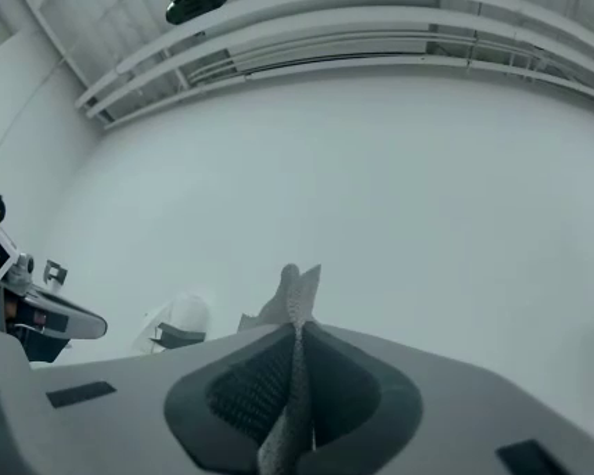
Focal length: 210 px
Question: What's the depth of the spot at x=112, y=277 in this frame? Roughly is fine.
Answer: Around 82cm

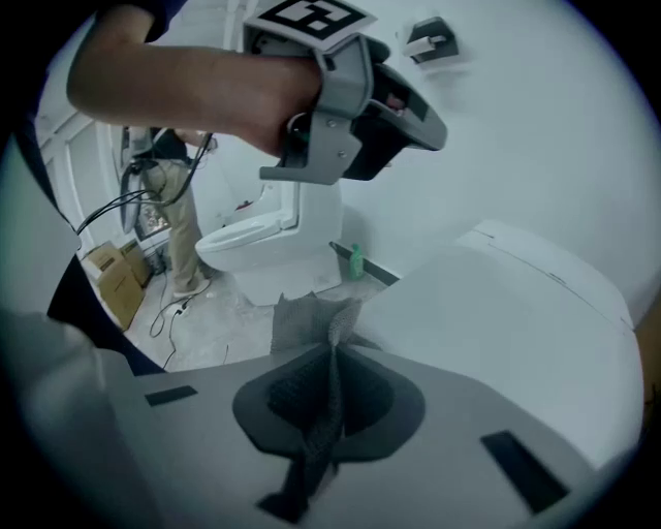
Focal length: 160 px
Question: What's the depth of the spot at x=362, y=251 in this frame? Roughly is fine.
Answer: Around 104cm

